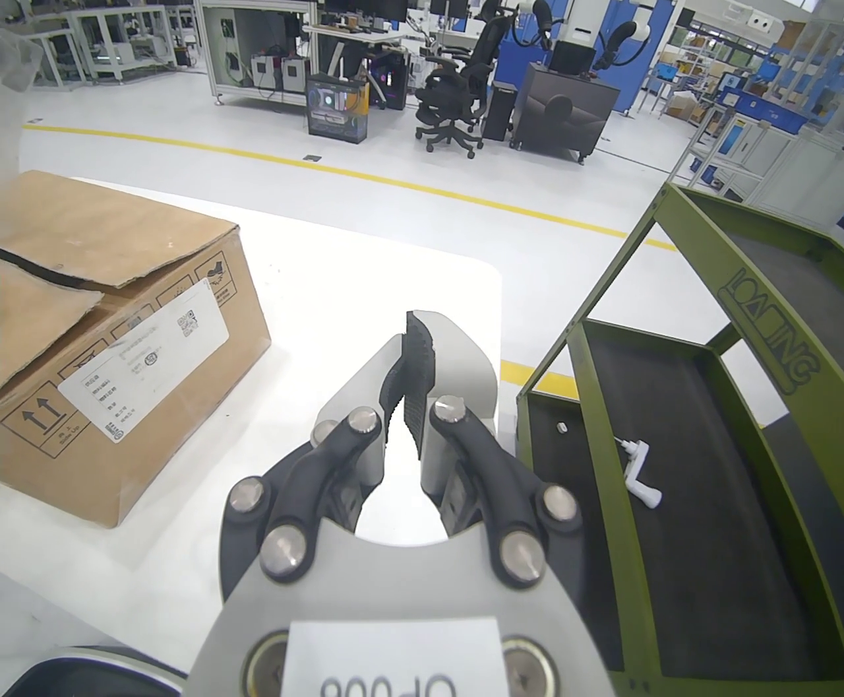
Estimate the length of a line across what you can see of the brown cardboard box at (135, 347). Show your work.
True span: about 28.4 cm
Edges: (135, 197), (135, 502)
Apparent span = 502 - 197 = 305 px
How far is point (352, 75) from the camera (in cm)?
272.0
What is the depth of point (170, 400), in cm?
27.7
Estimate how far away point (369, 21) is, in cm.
283.4
